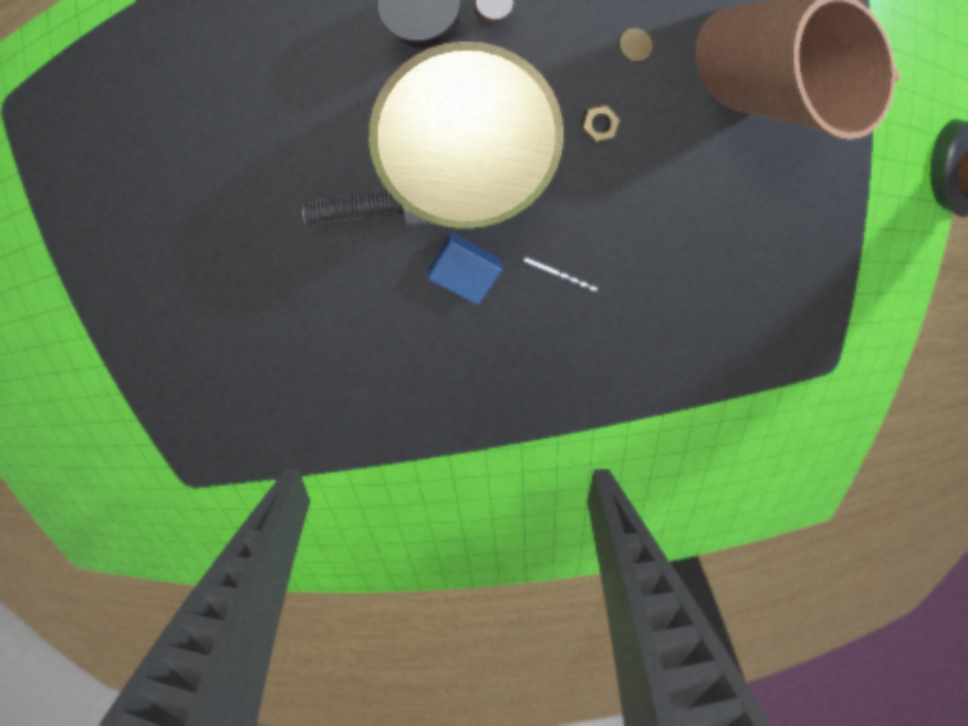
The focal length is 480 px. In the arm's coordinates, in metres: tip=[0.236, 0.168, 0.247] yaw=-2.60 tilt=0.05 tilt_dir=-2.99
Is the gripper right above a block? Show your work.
Block: pixel (464, 269)
Going straight down, the gripper lands at: (449, 228)
Offset right in the picture ≈ 0.009 m
Offset up in the picture ≈ -0.020 m
Picture right, in the arm's axes = (cos(yaw), sin(yaw)) = (cos(-2.60), sin(-2.60)) = (-0.857, -0.516)
Picture up, in the arm's axes = (-sin(yaw), cos(yaw)) = (0.516, -0.857)
Move = offset right × picture right + offset up × picture up = 0.009 × (-0.857, -0.516) + (-0.020) × (0.516, -0.857) = (-0.018, 0.012) m
Target = tip + move = (0.236, 0.168) + (-0.018, 0.012) = (0.218, 0.180) m
Length of the move = √((-0.018)² + 0.012²) = 0.022 m
Lined up (within 0.02 m)? 0.022 ≥ 0.02, so no
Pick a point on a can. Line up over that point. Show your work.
Can: pixel (466, 135)
Going straight down, the gripper lands at: (449, 228)
Offset right in the picture ≈ 0.010 m
Offset up in the picture ≈ 0.070 m
Picture right, in the arm's axes = (cos(yaw), sin(yaw)) = (cos(-2.60), sin(-2.60)) = (-0.857, -0.516)
Picture up, in the arm's axes = (-sin(yaw), cos(yaw)) = (0.516, -0.857)
Move = offset right × picture right + offset up × picture up = 0.010 × (-0.857, -0.516) + 0.070 × (0.516, -0.857) = (0.028, -0.065) m
Target = tip + move = (0.236, 0.168) + (0.028, -0.065) = (0.264, 0.103) m
Length of the move = √(0.028² + (-0.065)²) = 0.071 m
Lined up to begin with (within 0.02 m)? 0.071 ≥ 0.02, so no
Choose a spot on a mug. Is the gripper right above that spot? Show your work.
Mug: pixel (832, 63)
Going straight down, the gripper lands at: (449, 228)
Offset right in the picture ≈ 0.221 m
Offset up in the picture ≈ 0.130 m
Picture right, in the arm's axes = (cos(yaw), sin(yaw)) = (cos(-2.60), sin(-2.60)) = (-0.857, -0.516)
Picture up, in the arm's axes = (-sin(yaw), cos(yaw)) = (0.516, -0.857)
Move = offset right × picture right + offset up × picture up = 0.221 × (-0.857, -0.516) + 0.130 × (0.516, -0.857) = (-0.122, -0.225) m
Target = tip + move = (0.236, 0.168) + (-0.122, -0.225) = (0.114, -0.057) m
Length of the move = √((-0.122)² + (-0.225)²) = 0.256 m
Lined up (within 0.02 m)? 0.256 ≥ 0.02, so no
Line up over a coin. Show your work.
Coin: pixel (636, 44)
Going straight down, the gripper lands at: (449, 228)
Offset right in the picture ≈ 0.112 m
Offset up in the picture ≈ 0.120 m
Picture right, in the arm's axes = (cos(yaw), sin(yaw)) = (cos(-2.60), sin(-2.60)) = (-0.857, -0.516)
Picture up, in the arm's axes = (-sin(yaw), cos(yaw)) = (0.516, -0.857)
Move = offset right × picture right + offset up × picture up = 0.112 × (-0.857, -0.516) + 0.120 × (0.516, -0.857) = (-0.034, -0.161) m
Target = tip + move = (0.236, 0.168) + (-0.034, -0.161) = (0.202, 0.007) m
Length of the move = √((-0.034)² + (-0.161)²) = 0.165 m
Lined up to begin with (within 0.02 m)? 0.165 ≥ 0.02, so no
